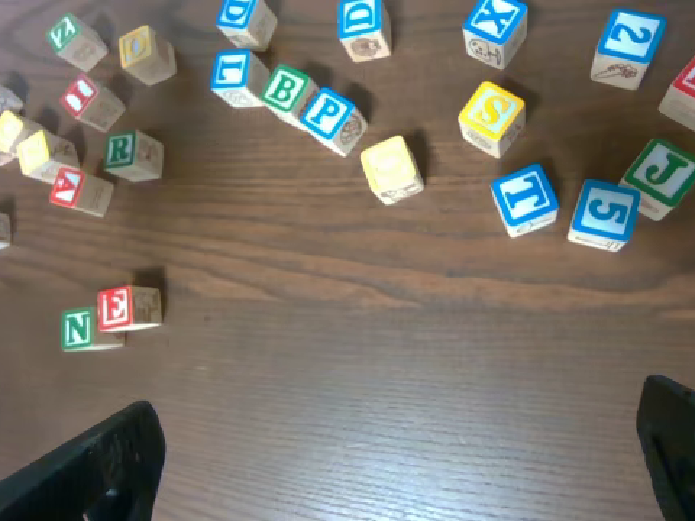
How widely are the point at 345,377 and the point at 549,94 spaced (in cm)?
22.9

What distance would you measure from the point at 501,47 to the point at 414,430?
0.24 metres

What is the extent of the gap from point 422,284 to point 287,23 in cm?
23.8

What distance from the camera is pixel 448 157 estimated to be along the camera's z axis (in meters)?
0.31

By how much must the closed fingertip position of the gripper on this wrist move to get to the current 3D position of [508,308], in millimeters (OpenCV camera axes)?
(92, -4, 188)

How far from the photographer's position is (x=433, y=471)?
28.3 centimetres

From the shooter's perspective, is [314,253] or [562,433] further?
[314,253]

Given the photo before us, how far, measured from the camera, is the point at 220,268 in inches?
14.21

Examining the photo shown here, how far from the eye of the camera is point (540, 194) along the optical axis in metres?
0.26

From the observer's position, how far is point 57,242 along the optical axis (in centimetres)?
42.5

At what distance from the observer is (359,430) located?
0.30 meters

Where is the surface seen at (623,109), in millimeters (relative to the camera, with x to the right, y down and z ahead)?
(172, -94, 277)

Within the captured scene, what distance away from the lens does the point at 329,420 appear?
0.31 meters

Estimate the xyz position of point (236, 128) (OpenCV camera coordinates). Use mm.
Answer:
(-86, -105, 377)

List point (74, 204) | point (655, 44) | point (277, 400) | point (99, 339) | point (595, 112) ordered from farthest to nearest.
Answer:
point (74, 204)
point (99, 339)
point (277, 400)
point (595, 112)
point (655, 44)

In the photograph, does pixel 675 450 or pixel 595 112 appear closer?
pixel 675 450

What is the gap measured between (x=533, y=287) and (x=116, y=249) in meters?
0.33

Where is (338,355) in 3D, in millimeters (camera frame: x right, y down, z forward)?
(-5, 64, 317)

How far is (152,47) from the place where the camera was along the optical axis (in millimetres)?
384

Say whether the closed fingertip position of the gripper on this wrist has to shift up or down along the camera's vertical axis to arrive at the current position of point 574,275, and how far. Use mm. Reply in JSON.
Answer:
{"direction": "up", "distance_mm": 25}

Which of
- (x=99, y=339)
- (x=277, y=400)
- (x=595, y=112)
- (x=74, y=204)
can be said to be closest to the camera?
(x=595, y=112)

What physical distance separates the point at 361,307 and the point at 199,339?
12.9cm

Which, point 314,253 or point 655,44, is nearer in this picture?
point 655,44

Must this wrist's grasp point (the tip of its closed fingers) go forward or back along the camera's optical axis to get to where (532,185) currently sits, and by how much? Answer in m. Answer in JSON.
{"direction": "forward", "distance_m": 0.165}

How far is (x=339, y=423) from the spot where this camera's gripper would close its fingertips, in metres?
0.23

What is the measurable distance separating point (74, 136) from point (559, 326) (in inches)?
17.08

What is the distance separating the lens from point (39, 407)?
0.40m
